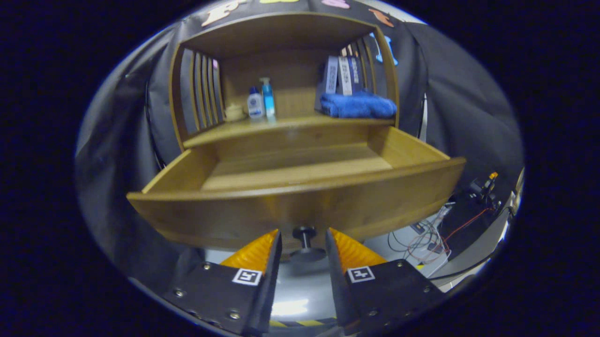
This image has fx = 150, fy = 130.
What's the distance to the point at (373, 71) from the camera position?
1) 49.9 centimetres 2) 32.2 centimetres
2) 32.2 centimetres
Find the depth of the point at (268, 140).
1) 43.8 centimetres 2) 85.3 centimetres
1) 43.8 centimetres
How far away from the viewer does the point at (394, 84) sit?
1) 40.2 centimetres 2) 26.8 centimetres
2) 26.8 centimetres
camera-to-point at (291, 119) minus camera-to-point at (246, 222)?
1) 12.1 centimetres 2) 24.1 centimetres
2) 24.1 centimetres
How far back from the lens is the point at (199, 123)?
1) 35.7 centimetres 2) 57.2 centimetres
1) 35.7 centimetres
